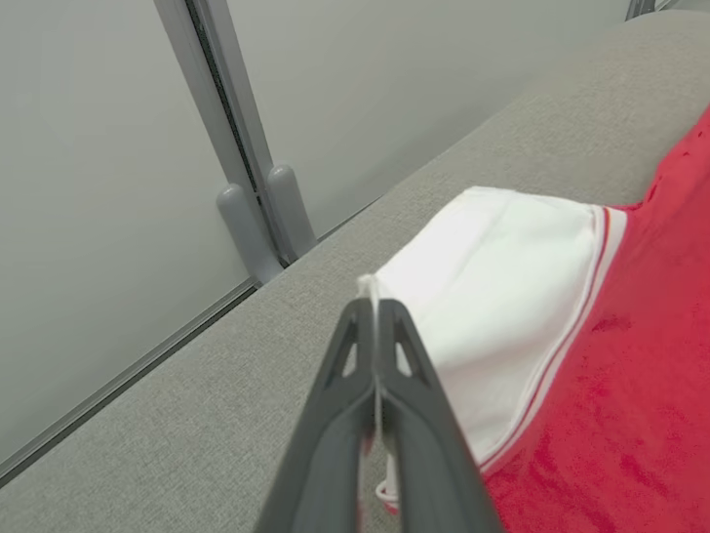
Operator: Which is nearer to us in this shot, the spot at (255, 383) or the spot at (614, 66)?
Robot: The spot at (255, 383).
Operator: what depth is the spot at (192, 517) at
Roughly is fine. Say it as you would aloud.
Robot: Twenty-two centimetres.
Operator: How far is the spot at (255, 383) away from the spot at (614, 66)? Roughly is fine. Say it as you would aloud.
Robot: Forty-seven centimetres.
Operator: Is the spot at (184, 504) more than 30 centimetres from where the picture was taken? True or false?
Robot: False.
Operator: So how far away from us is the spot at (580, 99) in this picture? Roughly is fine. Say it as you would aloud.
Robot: Forty-four centimetres.
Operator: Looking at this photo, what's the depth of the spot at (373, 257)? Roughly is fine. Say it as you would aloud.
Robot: Thirty-two centimetres.
